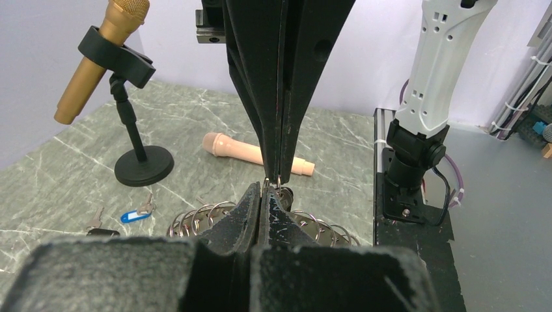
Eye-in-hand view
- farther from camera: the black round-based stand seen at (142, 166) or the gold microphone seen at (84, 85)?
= black round-based stand
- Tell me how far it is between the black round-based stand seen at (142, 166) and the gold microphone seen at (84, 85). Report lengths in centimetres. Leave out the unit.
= 18.1
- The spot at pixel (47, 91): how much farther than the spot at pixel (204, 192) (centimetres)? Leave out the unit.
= 8.5
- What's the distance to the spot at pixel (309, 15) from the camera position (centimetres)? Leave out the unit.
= 10.4
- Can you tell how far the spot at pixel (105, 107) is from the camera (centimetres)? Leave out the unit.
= 73.7
